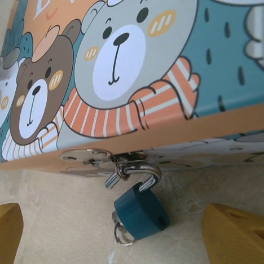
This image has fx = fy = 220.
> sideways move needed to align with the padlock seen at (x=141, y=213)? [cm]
1.4 cm to the right.
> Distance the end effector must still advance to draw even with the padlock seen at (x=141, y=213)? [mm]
7 mm.
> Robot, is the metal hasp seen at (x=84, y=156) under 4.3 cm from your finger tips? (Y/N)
Y.
